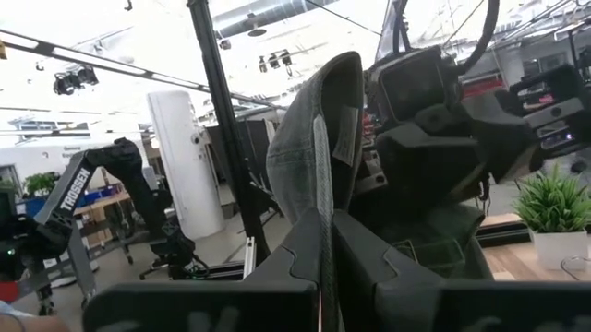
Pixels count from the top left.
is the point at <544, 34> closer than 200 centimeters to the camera no
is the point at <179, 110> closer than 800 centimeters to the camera yes
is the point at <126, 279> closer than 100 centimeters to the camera no
